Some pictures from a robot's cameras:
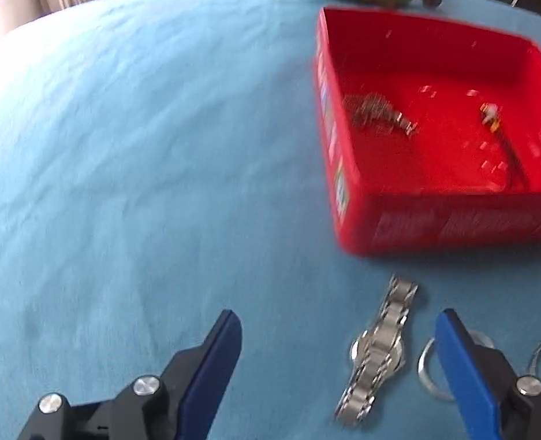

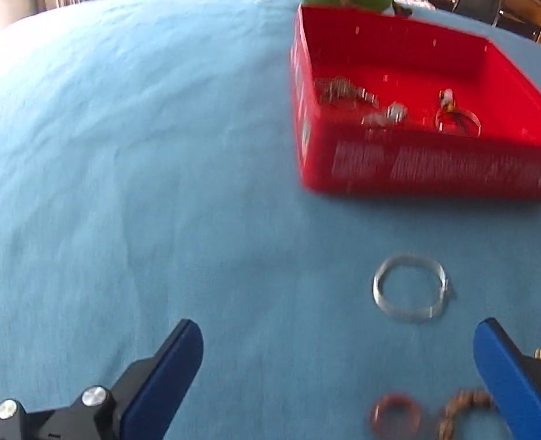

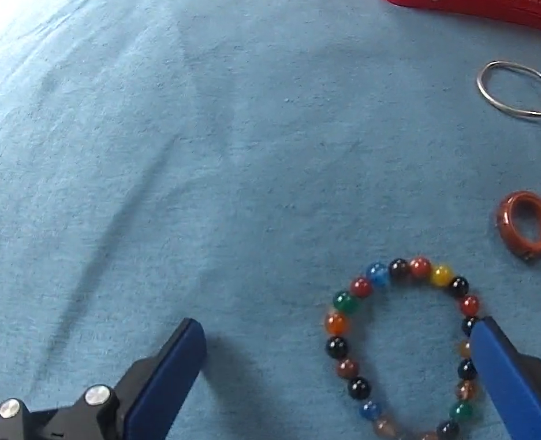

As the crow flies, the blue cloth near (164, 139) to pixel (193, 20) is 9.9cm.
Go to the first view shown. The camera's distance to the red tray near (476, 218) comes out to 17.9cm.
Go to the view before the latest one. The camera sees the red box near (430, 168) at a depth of 23.6cm.
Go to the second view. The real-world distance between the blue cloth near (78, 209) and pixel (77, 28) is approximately 45.0cm.
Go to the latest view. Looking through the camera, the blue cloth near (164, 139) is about 15.7cm away.
